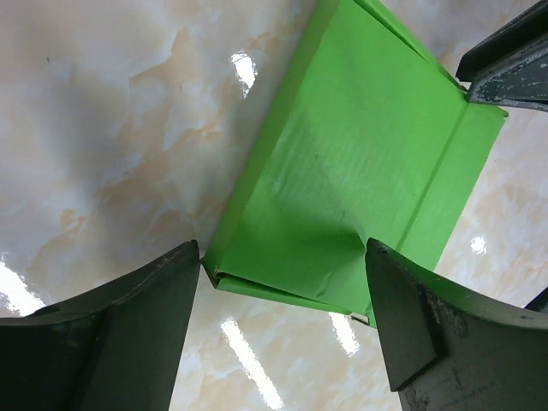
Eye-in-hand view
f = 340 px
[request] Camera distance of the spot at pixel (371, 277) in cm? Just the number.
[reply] 13.8
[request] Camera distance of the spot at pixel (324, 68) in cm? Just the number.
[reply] 12.8
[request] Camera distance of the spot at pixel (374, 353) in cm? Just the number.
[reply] 23.5
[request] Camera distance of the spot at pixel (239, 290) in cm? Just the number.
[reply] 13.8
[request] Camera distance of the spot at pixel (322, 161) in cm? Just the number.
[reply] 13.6
